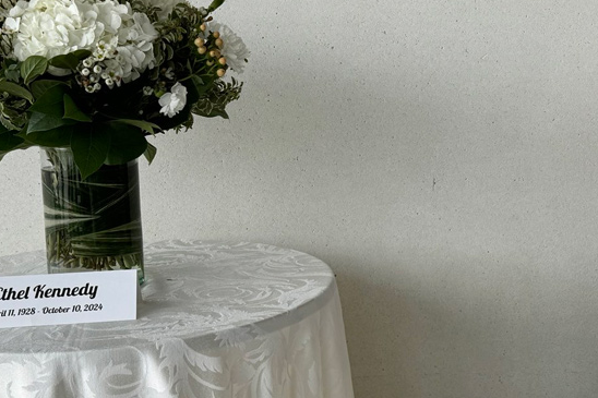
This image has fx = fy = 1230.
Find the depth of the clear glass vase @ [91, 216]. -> 167 centimetres.
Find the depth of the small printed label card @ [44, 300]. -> 161 centimetres.
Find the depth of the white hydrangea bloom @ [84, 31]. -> 153 centimetres.
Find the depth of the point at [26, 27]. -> 153 centimetres.
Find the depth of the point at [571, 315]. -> 215 centimetres.
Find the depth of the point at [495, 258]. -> 214 centimetres.
